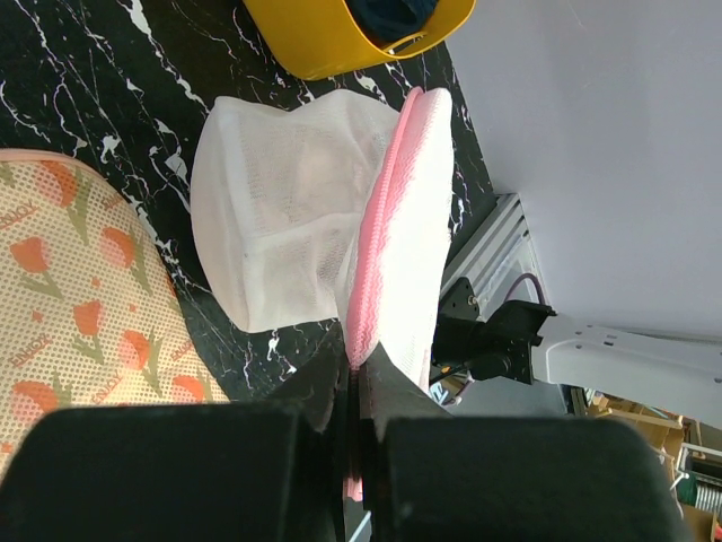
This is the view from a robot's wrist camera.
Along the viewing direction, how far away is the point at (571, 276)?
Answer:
The depth is 77.8 centimeters.
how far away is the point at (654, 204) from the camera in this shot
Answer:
62.4 centimeters, roughly.
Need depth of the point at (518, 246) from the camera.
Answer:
The depth is 74.5 centimeters.
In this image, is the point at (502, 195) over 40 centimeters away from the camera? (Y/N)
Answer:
Y
